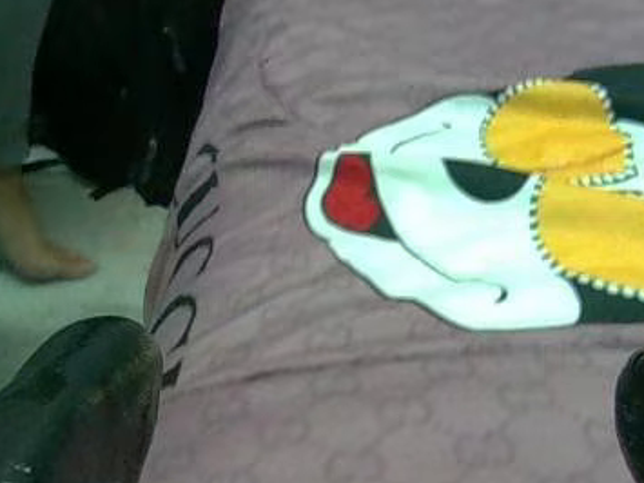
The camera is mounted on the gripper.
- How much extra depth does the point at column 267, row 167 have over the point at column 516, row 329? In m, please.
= 0.117
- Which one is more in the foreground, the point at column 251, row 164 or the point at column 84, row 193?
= point at column 251, row 164
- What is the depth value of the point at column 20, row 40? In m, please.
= 0.749
